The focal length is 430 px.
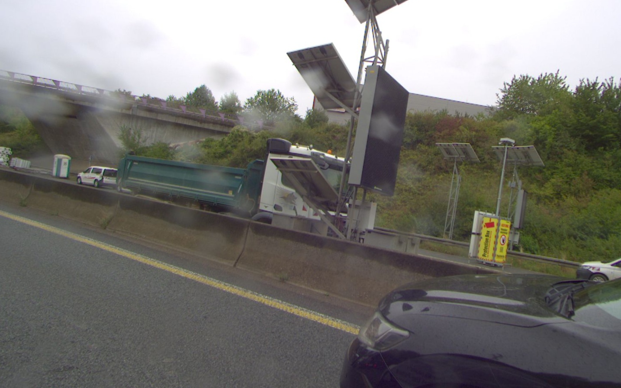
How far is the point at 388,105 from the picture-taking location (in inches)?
304

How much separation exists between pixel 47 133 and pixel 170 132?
20.4 metres

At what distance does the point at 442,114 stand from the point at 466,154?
17.5 metres

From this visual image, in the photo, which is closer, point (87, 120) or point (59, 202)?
point (59, 202)

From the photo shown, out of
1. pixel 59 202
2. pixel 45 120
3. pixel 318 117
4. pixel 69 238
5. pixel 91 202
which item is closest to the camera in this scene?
pixel 69 238

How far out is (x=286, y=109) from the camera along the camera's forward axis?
67078 millimetres

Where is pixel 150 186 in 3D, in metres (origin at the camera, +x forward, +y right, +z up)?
(14.90, -5.31, 0.24)

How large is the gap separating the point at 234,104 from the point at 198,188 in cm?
5869

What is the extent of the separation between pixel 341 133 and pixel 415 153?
10.1 meters

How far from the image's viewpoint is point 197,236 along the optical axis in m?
8.33

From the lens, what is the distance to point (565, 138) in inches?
1211

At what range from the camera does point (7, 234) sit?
7.94m

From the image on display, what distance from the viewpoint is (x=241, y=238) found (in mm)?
7648

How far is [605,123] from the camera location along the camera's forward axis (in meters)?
29.7

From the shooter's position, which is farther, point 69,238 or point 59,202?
point 59,202

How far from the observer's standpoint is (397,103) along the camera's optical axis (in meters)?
8.03

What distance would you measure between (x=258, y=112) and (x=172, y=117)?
17272 mm

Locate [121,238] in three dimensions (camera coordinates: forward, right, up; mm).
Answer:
(8905, -3718, -845)

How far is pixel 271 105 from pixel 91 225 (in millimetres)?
58445

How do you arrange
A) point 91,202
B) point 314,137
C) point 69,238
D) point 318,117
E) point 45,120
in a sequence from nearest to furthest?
1. point 69,238
2. point 91,202
3. point 314,137
4. point 45,120
5. point 318,117

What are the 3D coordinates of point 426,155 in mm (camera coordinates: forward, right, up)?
(36783, 10199, 3236)

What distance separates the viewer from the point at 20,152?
64.8 metres
